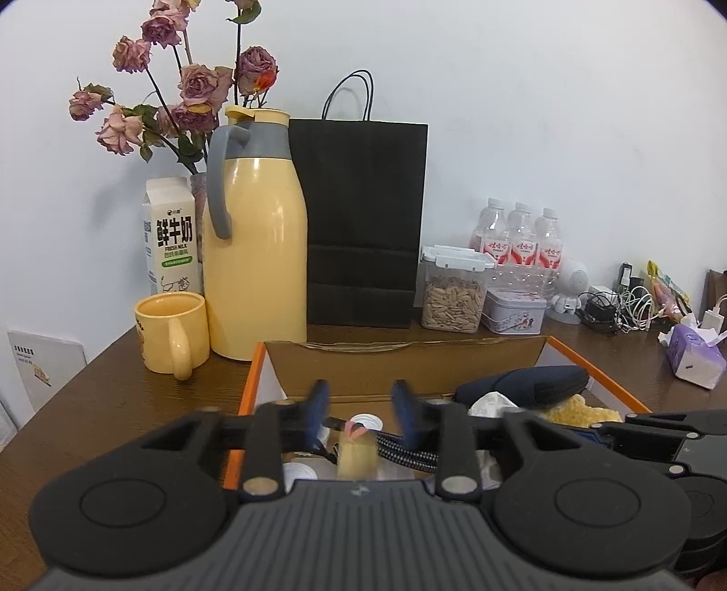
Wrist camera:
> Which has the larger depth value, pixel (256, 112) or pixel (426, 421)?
Comparing pixel (426, 421) and pixel (256, 112), the more distant object is pixel (256, 112).
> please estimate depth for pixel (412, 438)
The z-distance from the camera to pixel (412, 438) is 99 mm.
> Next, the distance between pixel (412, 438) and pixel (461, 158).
The distance of pixel (412, 438) from pixel (461, 158) is about 600 mm.
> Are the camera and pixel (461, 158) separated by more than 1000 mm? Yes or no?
No.
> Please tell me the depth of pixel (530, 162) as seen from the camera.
The distance between the lens and pixel (530, 162) is 581 mm.
